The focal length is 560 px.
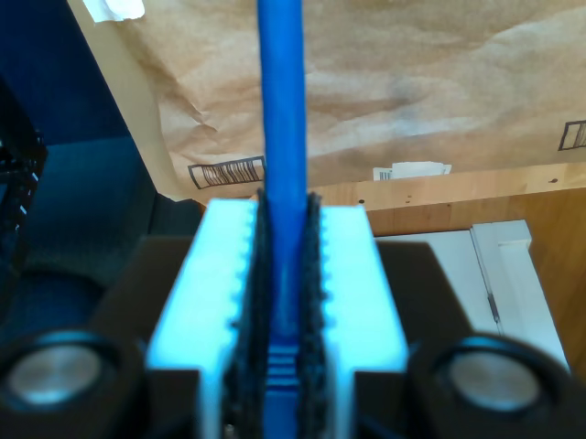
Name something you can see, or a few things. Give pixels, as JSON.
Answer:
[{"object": "bright-blue cable", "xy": [283, 110]}]

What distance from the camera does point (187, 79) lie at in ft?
1.588

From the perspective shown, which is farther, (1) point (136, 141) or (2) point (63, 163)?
(2) point (63, 163)

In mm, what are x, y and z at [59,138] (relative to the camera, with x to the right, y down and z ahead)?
(-260, -85, 606)

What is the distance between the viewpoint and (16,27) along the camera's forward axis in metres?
0.504

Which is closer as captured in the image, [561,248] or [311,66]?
[311,66]

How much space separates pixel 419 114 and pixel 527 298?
5.206 ft

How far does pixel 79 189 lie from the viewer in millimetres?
1142

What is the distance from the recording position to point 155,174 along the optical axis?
57.7 centimetres

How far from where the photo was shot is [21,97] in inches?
22.28

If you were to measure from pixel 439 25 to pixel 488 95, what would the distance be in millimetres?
82

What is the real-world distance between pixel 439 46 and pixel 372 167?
0.138 meters

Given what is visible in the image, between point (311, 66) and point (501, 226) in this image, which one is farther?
point (501, 226)

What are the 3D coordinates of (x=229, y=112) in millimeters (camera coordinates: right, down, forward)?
(-65, -96, 513)

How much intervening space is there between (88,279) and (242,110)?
744 mm

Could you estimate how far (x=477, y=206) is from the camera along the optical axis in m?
1.949

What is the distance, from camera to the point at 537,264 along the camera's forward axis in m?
2.184

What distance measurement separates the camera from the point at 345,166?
560 millimetres
